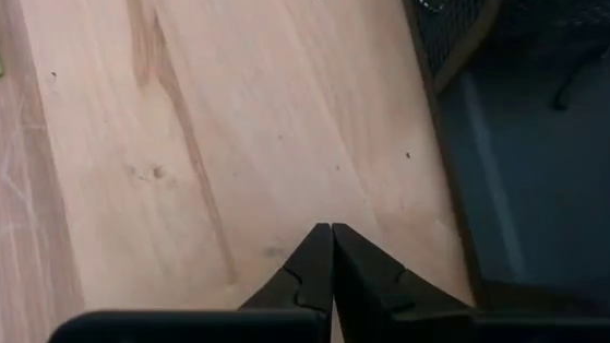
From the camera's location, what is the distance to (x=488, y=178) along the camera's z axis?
11.5 centimetres

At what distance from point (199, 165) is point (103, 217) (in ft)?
0.107

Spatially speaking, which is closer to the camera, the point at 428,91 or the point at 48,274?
the point at 48,274

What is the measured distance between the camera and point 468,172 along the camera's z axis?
0.115 meters

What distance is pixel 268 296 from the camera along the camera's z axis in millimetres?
62

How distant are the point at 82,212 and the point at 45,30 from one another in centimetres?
6.3

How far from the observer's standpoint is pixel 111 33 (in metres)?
0.116

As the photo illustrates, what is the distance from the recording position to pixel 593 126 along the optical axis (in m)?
0.121

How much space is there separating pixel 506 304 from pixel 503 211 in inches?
1.11

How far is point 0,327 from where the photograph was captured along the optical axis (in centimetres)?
9.6

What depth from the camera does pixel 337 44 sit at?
0.122 m

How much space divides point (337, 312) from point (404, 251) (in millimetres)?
30

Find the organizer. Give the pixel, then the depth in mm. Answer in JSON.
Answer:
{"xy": [523, 133], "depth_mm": 119}

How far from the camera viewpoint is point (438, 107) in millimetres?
118

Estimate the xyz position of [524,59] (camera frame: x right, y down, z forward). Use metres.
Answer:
(0.075, -0.038, 0.123)

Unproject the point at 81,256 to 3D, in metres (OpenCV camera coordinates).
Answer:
(-0.066, 0.025, 0.101)
